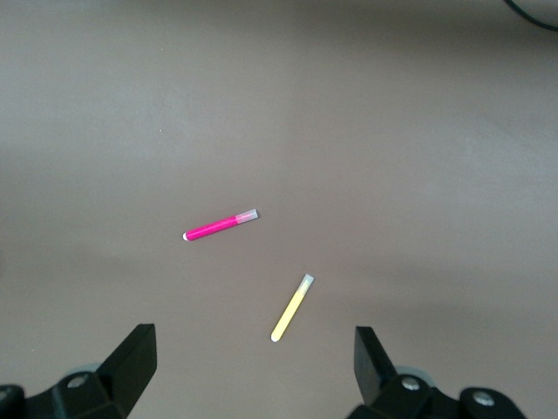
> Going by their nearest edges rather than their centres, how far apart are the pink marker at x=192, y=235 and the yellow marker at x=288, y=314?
12.9 centimeters
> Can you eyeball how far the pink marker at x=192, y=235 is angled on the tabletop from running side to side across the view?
19°
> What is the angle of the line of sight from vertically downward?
6°
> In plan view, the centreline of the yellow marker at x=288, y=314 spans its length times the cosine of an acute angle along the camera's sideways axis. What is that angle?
61°
